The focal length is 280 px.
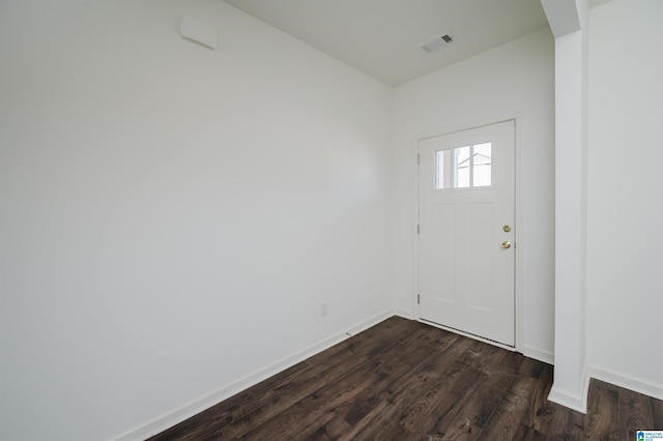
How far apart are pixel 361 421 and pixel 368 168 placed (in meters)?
2.37

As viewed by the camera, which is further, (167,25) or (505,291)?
(505,291)

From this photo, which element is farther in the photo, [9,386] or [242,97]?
[242,97]

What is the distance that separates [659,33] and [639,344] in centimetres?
218

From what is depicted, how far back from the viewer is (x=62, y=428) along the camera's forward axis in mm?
1412

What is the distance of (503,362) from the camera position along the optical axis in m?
2.38

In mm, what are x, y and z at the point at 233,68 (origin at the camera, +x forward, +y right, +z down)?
(2045, -720, -1115)

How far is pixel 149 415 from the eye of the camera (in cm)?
167

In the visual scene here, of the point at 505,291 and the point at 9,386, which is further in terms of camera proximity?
the point at 505,291

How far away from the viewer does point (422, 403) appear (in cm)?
191

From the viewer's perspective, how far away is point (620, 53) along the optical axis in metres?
2.04

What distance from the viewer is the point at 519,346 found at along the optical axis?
2.53 meters

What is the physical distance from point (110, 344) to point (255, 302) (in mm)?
896

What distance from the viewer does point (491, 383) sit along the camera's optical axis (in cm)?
210

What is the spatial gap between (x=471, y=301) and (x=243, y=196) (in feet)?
8.09

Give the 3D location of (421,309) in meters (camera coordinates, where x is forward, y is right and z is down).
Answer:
(3.28, 1.06, 1.04)

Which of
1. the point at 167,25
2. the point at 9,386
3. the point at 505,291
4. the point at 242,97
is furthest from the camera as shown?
the point at 505,291

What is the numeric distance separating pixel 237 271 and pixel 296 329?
80cm

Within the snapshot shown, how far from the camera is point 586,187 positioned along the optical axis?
6.97 ft

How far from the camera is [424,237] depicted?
3242 mm

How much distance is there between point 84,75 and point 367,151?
7.92 ft

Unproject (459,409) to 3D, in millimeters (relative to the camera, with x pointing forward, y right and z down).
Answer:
(1839, 846, 1250)

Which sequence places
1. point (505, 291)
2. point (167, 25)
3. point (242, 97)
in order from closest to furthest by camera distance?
point (167, 25)
point (242, 97)
point (505, 291)
